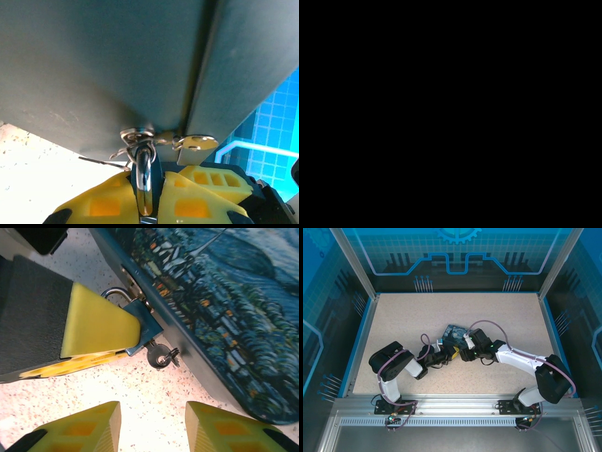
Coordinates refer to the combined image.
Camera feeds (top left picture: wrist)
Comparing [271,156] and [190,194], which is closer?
[190,194]

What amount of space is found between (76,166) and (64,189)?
0.069 ft

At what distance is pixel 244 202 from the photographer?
15.1cm

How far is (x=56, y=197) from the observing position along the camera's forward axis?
0.530ft

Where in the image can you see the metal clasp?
[139,136]

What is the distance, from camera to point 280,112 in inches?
25.78

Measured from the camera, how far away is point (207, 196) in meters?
0.071

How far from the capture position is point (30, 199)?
13.2 centimetres

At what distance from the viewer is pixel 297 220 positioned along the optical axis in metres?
0.152

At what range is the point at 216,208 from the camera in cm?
6.4

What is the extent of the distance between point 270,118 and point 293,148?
10.8 cm

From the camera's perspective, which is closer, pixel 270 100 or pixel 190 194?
pixel 190 194

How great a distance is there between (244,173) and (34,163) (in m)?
0.150

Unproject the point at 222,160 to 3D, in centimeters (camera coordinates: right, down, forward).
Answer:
(22.7, 15.0, 67.4)

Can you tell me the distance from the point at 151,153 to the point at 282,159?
707mm

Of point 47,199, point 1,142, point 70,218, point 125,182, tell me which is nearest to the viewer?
point 70,218

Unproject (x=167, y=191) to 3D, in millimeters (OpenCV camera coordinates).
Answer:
(6, 27, 74)

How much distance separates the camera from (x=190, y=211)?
0.234 feet
